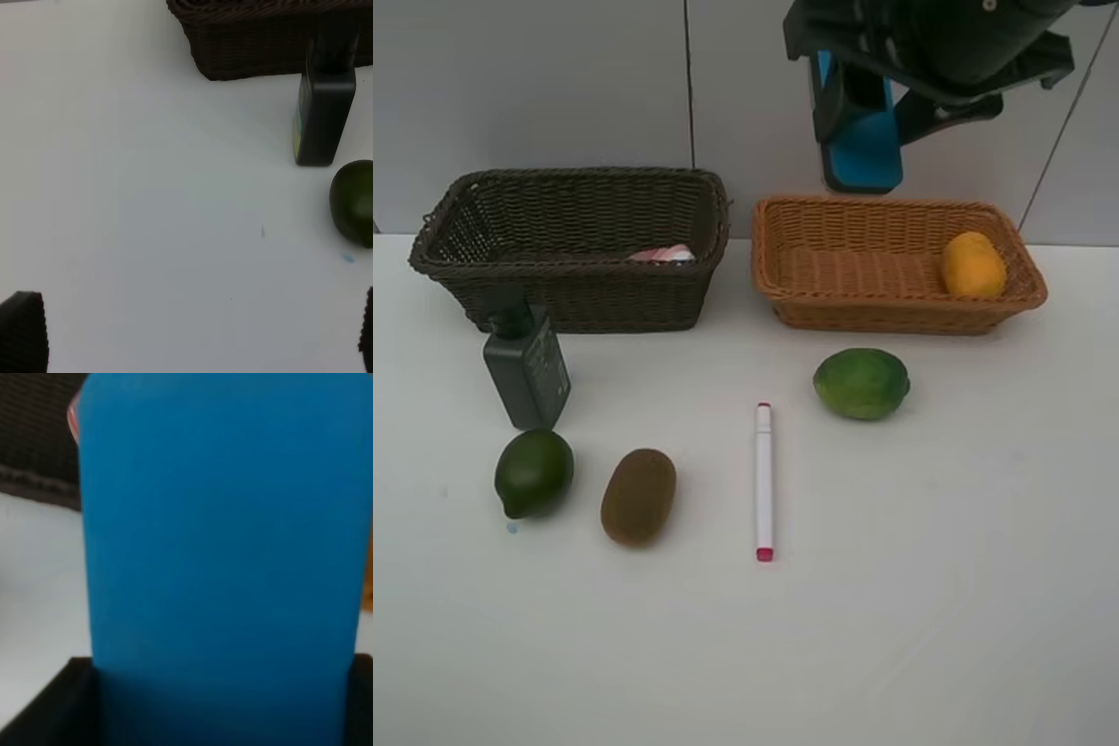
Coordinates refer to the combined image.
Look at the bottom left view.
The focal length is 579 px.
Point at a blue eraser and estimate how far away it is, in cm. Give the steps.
Location: (228, 545)
Edge pixels: (86, 558), (365, 558)
Span in pixels = 365 − 86 = 279 px
Real span ≈ 4.9 cm
Distance from the camera = focal length × real span / span in pixels = 579 × 4.9 / 279 = 10.2 cm
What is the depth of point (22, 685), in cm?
40.6
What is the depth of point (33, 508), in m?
0.448
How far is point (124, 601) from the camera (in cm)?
10.3
